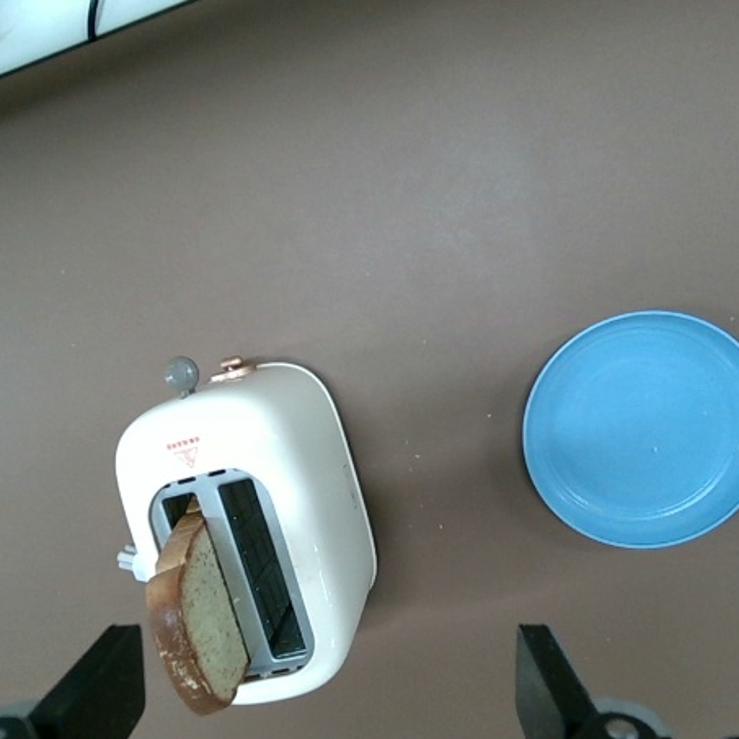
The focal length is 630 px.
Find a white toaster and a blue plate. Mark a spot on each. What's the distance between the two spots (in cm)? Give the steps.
White toaster: at (310, 473), depth ≈ 43.6 cm
Blue plate: at (648, 428), depth ≈ 53.2 cm
Gap in the image plane ≈ 27.7 cm
Depth gap = 53.2 - 43.6 = 9.6 cm
Straight-line distance = √(gap in the image plane² + depth gap²) = √(27.7² + 9.6²) = 29.3 cm
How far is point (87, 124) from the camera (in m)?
0.549
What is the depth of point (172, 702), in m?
0.640
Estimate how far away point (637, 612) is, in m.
0.565
